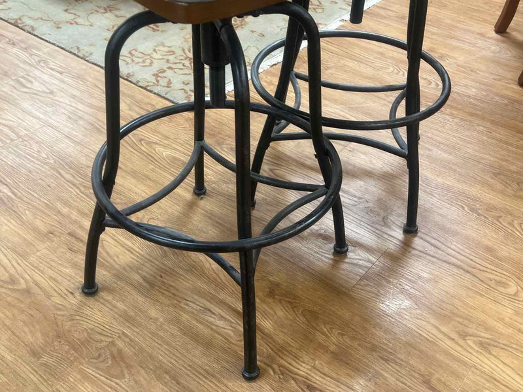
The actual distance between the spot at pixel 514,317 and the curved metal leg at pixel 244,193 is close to 0.6 m.
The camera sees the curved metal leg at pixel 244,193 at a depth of 1.5 m.
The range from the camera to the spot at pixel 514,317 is 1.8 m.
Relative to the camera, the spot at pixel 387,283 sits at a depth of 1.9 m.
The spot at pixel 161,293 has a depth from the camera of 1.8 m.
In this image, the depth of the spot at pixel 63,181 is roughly 2.1 m.
